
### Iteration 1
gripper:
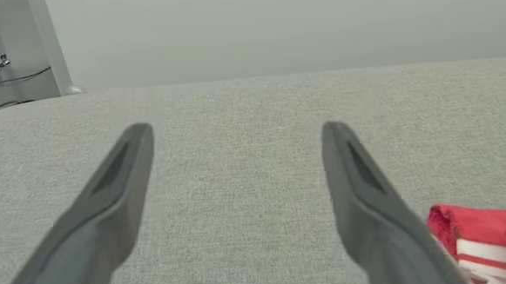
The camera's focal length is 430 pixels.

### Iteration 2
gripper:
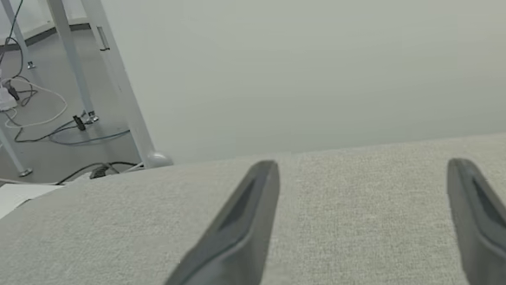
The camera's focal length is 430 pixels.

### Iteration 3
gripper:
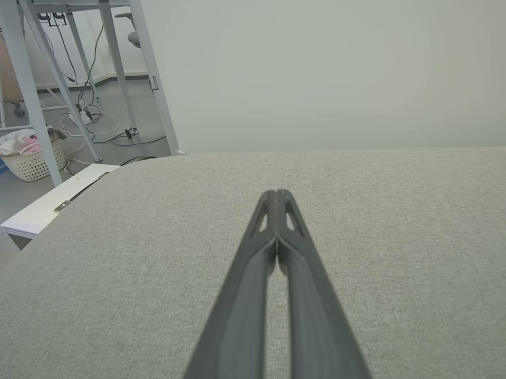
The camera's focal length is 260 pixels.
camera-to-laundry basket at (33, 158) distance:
1202 mm
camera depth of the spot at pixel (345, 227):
285 mm
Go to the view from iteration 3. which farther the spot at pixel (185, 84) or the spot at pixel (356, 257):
The spot at pixel (185, 84)
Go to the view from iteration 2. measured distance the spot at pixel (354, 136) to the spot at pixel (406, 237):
399 mm
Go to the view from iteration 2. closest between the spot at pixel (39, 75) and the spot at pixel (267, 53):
The spot at pixel (267, 53)
